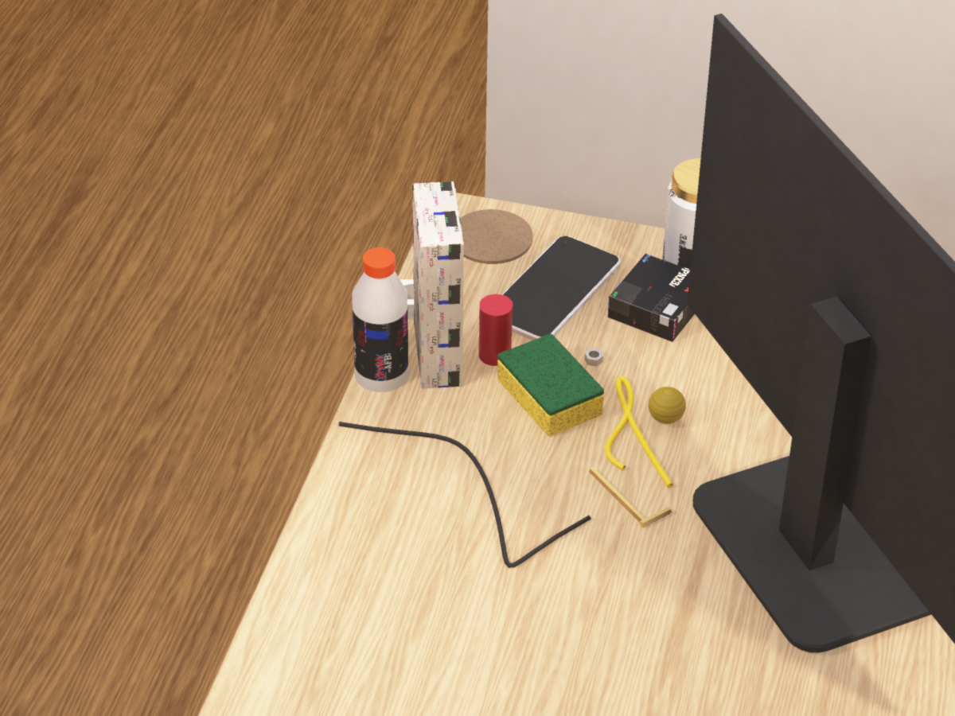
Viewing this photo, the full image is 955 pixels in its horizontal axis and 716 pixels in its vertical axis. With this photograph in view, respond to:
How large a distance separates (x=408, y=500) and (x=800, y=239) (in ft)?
1.458

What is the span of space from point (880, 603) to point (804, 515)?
10.2cm

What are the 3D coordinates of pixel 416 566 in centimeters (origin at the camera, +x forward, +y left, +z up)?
(207.0, 5.5, -18.7)

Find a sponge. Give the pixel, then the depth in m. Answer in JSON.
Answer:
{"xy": [550, 384], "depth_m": 2.202}

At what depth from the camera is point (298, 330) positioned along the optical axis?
3.698 meters

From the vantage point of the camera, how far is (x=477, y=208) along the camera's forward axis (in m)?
2.458

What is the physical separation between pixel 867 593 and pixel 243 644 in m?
0.550

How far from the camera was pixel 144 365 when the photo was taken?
3.631m

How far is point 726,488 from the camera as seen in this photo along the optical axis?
2135mm

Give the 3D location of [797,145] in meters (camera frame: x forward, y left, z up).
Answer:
(1.920, -0.266, 0.177)

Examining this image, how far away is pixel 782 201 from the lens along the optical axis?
6.468ft

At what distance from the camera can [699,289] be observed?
7.151ft

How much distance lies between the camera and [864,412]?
1.936 metres

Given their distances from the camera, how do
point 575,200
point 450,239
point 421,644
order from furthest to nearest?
1. point 575,200
2. point 450,239
3. point 421,644

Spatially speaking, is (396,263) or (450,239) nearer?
(450,239)

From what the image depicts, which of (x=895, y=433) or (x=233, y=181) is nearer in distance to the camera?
(x=895, y=433)

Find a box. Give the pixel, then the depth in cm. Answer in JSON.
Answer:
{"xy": [438, 284], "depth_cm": 215.9}

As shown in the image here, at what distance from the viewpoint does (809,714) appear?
6.394 feet

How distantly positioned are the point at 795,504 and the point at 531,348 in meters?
0.331
